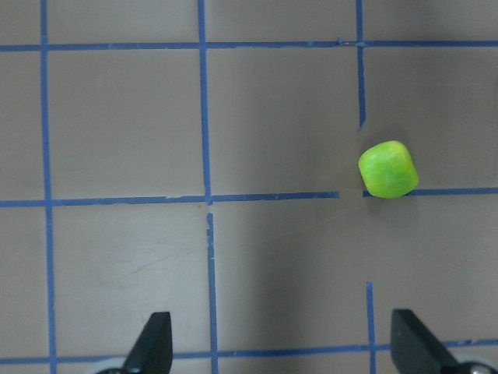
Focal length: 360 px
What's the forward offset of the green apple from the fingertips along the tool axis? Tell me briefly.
Still 348 mm.
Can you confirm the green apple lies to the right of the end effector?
yes
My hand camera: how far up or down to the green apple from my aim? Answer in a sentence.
Move 36 mm up.
